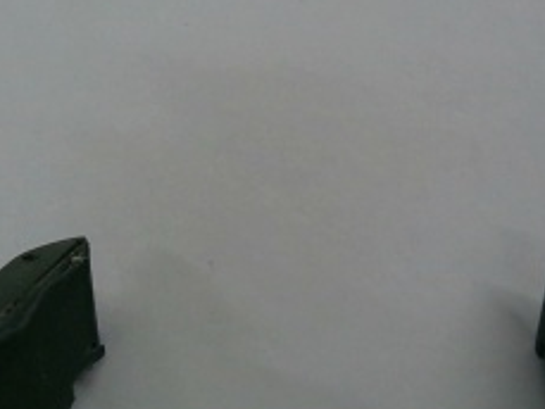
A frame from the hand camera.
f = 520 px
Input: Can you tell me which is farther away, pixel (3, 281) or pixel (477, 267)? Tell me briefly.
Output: When pixel (3, 281) and pixel (477, 267) are compared by camera distance, the farther is pixel (477, 267).
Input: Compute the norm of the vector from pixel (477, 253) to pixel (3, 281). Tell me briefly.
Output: Straight-line distance, pixel (477, 253) to pixel (3, 281): 3.6 inches.
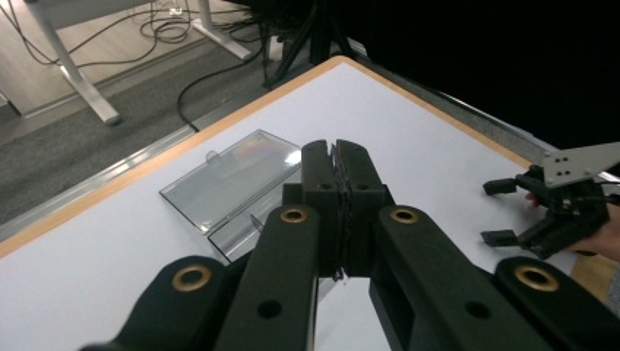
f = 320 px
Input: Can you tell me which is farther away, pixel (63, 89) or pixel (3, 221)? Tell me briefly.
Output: When pixel (63, 89) and pixel (3, 221) are compared by camera distance, the farther is pixel (63, 89).
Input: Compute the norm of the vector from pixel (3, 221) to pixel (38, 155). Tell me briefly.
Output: Straight-line distance, pixel (3, 221) to pixel (38, 155): 12.0 inches.
